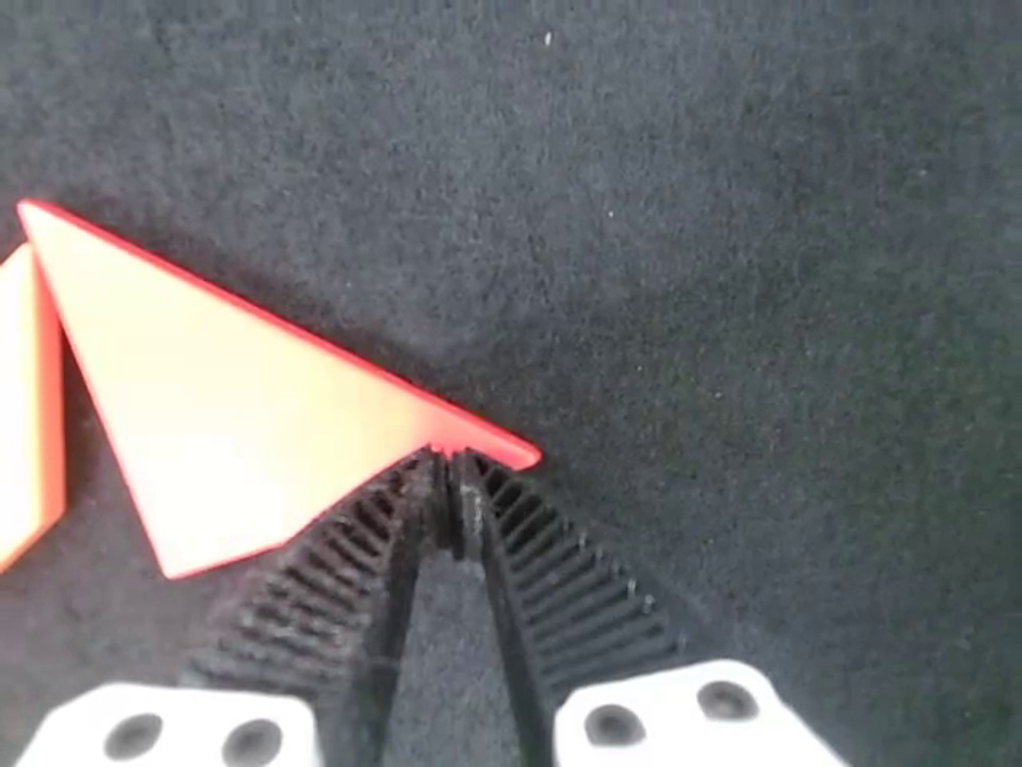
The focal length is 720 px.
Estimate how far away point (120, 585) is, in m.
0.136
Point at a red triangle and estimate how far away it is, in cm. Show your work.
Pixel: (224, 416)
Edges: (161, 568), (284, 322)
Apparent size = sqrt((284 - 161)**2 + (568 - 322)**2) = 275 px
Actual size ~ 4.8 cm
Depth = focal length * actual size / apparent size = 720 * 4.8 / 275 = 12.6 cm
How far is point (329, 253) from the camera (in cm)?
12.8
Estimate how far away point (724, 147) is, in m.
0.126
